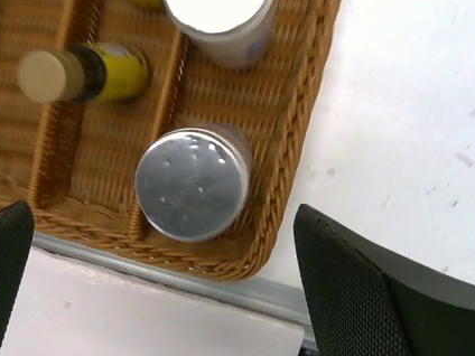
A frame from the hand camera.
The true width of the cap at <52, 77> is 2.5 centimetres.
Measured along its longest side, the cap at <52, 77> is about 3.5 centimetres.
